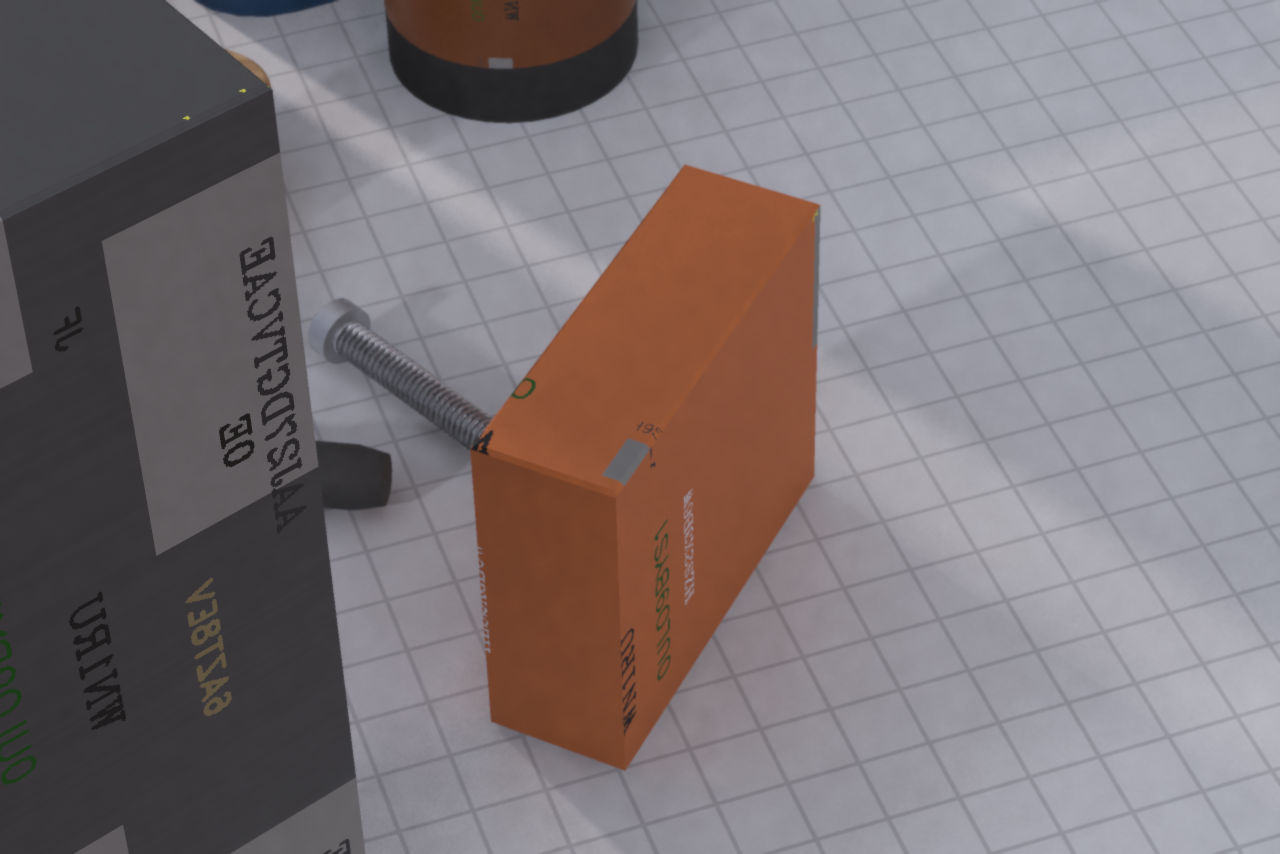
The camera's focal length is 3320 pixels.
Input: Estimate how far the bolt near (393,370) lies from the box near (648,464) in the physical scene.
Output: about 0.115 meters
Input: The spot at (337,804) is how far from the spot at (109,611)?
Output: about 0.068 meters
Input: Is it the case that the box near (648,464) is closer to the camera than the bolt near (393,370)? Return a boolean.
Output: true
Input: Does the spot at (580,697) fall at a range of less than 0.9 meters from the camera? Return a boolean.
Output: true
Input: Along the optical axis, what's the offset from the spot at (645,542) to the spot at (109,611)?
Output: about -0.138 meters
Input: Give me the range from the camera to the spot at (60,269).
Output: about 0.384 meters
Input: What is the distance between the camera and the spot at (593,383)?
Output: about 0.559 meters
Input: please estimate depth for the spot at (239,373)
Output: about 0.414 meters
